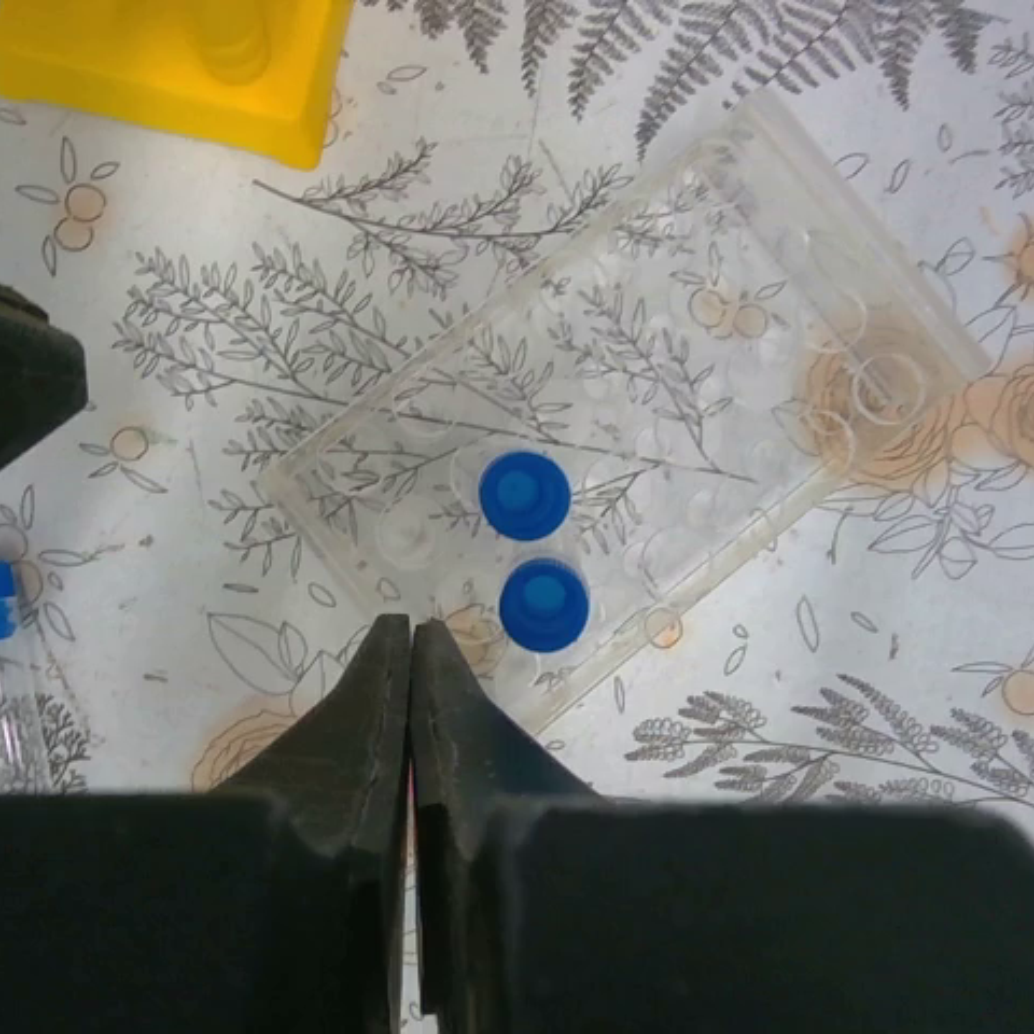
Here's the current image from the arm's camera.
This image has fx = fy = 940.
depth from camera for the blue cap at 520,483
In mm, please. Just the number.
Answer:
133
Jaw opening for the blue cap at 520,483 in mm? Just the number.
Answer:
13
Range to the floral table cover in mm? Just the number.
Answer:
222
